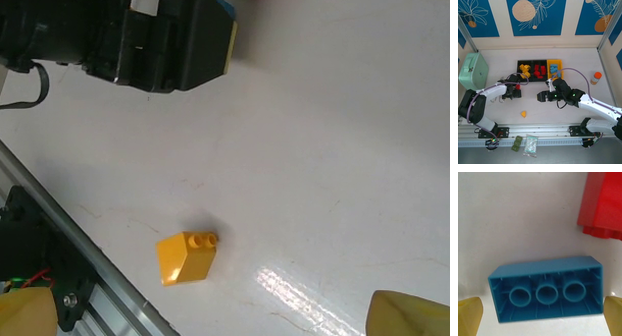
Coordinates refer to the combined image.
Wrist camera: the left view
gap fingertips the yellow lego at pixel [186, 256] = 0.178 m
